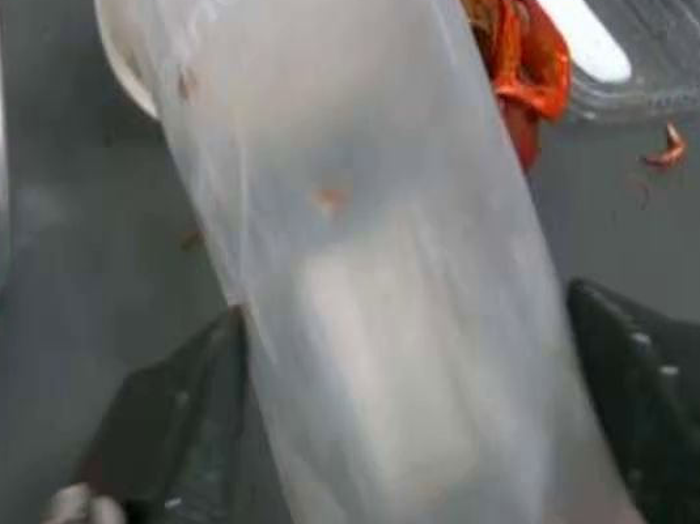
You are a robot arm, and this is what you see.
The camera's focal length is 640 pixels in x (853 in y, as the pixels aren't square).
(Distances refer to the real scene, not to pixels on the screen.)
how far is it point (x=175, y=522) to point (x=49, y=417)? 6.9 cm.
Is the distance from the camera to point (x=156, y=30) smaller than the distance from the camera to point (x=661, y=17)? Yes.
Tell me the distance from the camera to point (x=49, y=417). 13.3 cm.
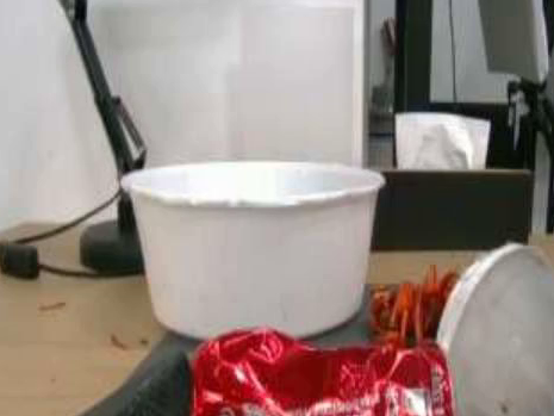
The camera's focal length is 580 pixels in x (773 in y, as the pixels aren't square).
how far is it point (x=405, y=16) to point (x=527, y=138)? 138.2 cm.
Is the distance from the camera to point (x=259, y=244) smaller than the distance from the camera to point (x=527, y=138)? Yes.
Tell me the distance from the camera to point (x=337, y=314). 48.0 cm.
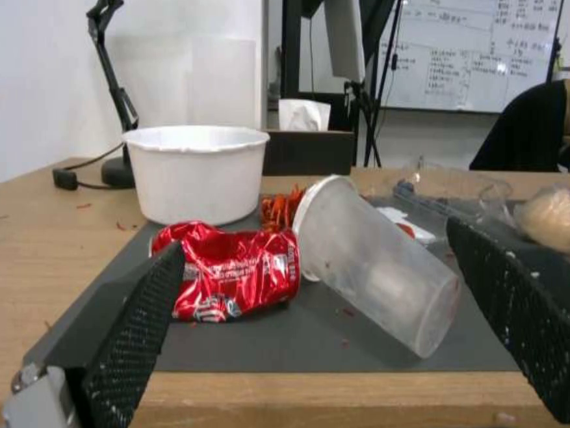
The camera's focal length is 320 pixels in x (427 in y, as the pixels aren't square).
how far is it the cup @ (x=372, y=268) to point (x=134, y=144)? 33.1 cm.
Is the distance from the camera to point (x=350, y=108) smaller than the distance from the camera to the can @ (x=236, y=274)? No.
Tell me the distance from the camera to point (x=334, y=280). 28.3 cm.
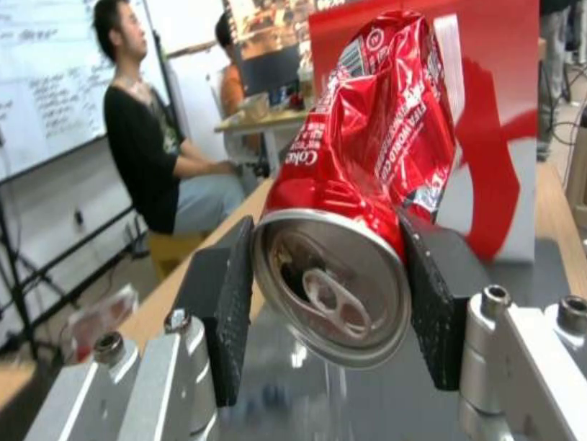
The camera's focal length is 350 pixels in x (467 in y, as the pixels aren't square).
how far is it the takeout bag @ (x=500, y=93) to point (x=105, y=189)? 275.0 cm.
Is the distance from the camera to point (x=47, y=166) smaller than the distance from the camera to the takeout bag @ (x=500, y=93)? No.
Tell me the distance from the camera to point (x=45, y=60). 203.1 cm.
